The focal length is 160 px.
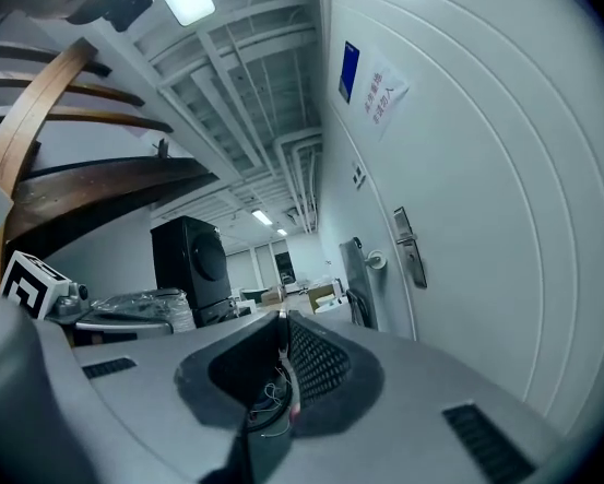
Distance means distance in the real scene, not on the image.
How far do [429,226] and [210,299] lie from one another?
1.57 metres

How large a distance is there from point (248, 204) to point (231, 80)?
2473mm

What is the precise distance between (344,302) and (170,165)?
2.82 m

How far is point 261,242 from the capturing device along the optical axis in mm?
4623

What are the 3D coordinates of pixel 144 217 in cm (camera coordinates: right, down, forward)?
(-244.4, -34.1, 192.0)

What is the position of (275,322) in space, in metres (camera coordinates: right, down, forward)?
(-0.017, 0.054, 0.104)

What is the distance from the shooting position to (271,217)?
3804 mm

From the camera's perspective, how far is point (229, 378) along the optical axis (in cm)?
6.0

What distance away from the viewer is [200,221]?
4.753 ft

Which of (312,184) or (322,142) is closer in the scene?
(322,142)

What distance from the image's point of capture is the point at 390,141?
0.53 metres

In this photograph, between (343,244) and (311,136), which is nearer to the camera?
(343,244)

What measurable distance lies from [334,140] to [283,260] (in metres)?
4.15

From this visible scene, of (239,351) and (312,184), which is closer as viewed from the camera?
(239,351)

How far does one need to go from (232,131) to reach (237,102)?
334mm

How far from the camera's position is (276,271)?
194.23 inches

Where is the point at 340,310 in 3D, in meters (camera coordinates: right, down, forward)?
(0.602, 1.074, 2.492)

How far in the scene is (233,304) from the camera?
1638 mm

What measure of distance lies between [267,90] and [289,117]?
0.45 metres

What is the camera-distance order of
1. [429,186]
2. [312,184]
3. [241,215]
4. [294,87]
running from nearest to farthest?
[429,186] < [294,87] < [312,184] < [241,215]

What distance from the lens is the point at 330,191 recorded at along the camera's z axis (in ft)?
6.63

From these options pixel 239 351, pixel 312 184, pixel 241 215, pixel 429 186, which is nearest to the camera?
pixel 239 351

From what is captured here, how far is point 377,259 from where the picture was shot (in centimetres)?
101.8
